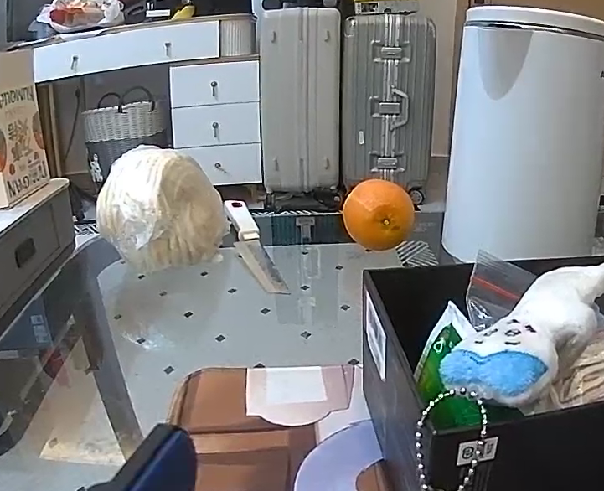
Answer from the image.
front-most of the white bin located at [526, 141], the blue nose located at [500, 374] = blue nose
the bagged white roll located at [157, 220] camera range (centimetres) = 40.1
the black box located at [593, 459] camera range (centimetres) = 14.8
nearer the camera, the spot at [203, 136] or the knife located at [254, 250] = knife located at [254, 250]
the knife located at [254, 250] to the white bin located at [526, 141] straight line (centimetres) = 25.5
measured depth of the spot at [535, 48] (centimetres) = 34.0
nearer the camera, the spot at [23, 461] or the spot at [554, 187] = spot at [23, 461]
